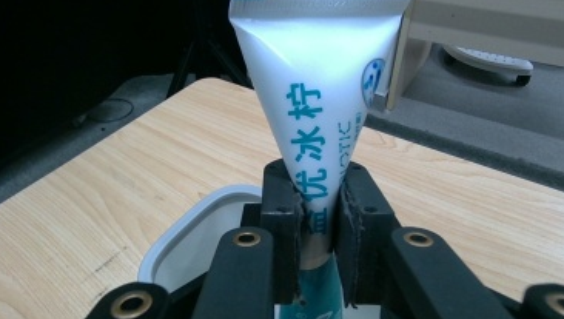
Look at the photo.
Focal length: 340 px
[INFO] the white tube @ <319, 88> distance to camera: 7.8 cm
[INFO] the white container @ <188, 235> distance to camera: 17.0 cm
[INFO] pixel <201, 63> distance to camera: 142.8 cm
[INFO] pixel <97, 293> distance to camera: 25.7 cm
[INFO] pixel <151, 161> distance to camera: 37.2 cm
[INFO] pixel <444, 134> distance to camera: 130.1 cm
